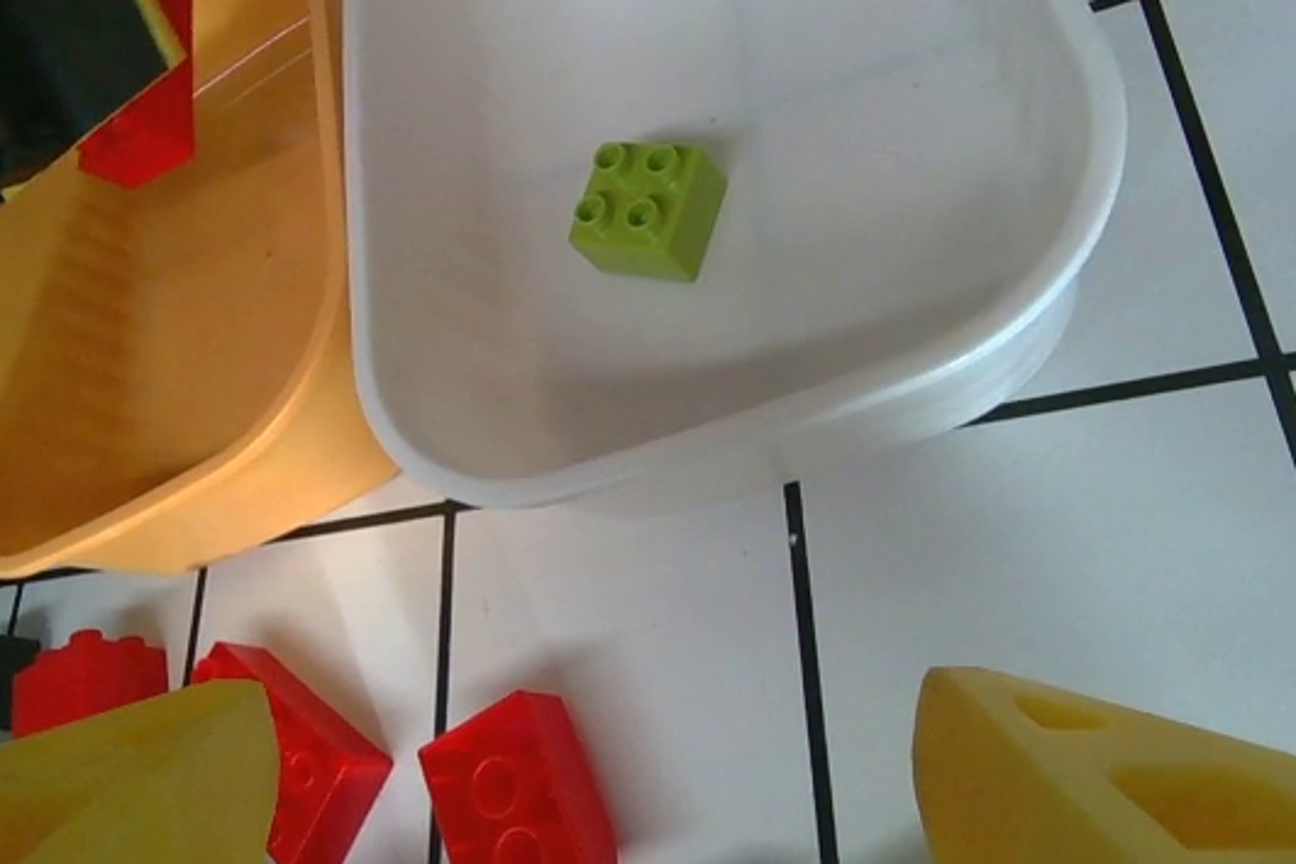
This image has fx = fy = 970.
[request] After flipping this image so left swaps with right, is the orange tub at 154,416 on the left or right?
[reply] right
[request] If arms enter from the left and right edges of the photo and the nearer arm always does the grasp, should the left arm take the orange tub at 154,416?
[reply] yes
